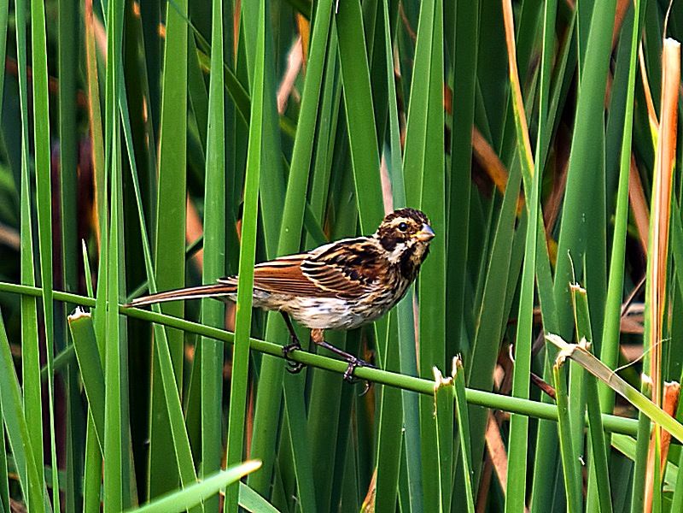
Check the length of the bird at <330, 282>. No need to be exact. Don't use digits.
Fourteen centimetres
